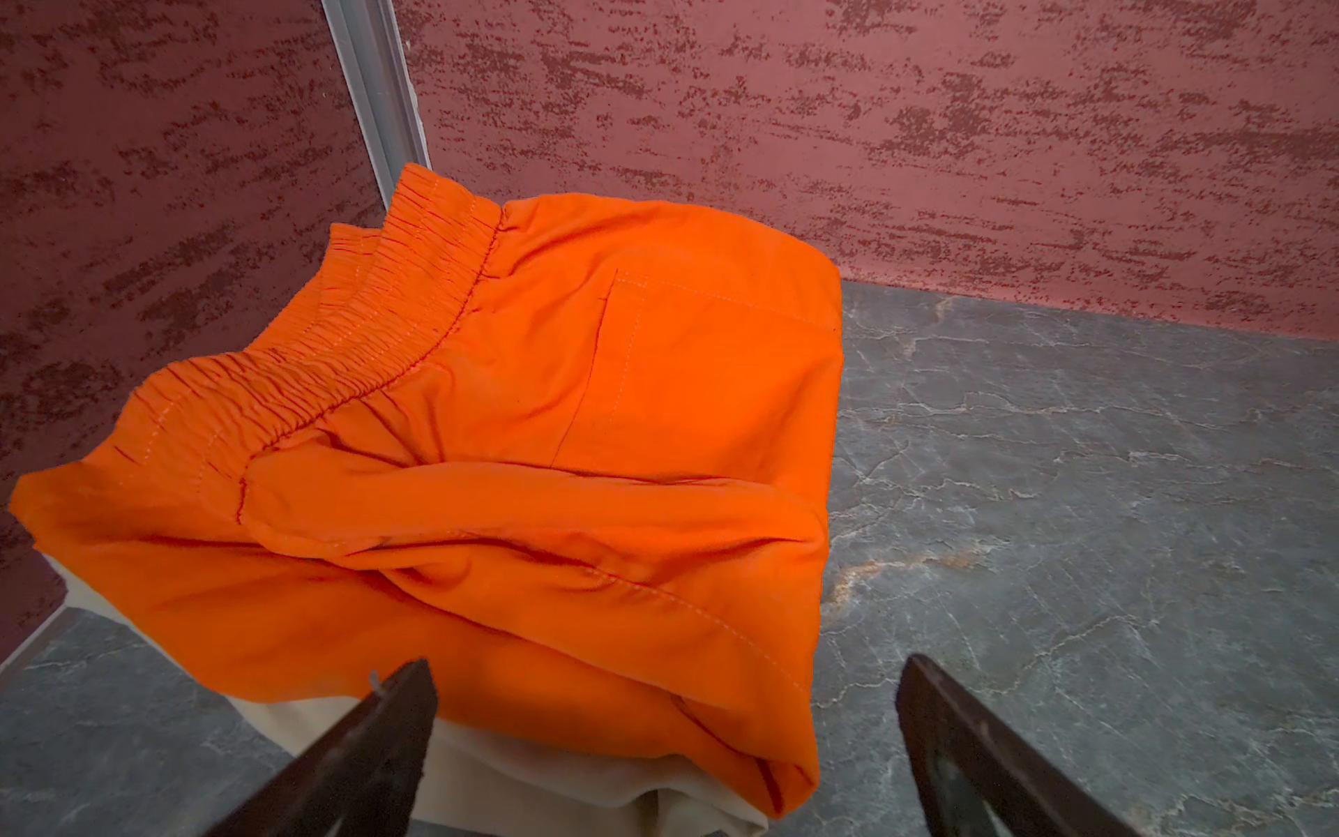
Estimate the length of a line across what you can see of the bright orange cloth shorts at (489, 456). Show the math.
True size ≈ 24.6 cm
Endpoints: (147, 381), (826, 531)
Size in pixels = √((826 − 147)² + (531 − 381)²) = 695 px
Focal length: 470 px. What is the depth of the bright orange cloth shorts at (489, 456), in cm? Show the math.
Depth = focal length × true size / size in pixels = 470 × 24.6 / 695 = 16.6 cm
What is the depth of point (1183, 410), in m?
0.32
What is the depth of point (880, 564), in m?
0.22
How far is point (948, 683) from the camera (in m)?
0.08
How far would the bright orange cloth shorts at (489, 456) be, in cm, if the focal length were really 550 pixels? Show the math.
Depth = focal length × true size / size in pixels = 550 × 24.6 / 695 = 19.5 cm
